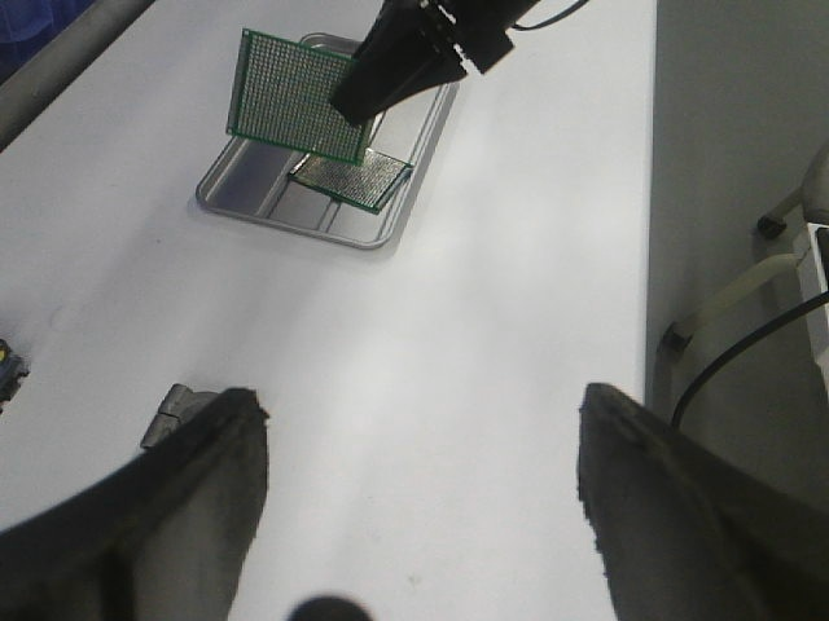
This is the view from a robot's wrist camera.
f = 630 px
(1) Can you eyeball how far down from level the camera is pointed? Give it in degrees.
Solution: 54
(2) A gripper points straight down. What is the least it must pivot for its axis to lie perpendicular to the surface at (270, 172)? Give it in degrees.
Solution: 0
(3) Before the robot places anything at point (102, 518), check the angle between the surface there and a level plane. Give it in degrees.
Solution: 45
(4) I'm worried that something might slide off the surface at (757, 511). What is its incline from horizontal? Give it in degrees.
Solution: 44
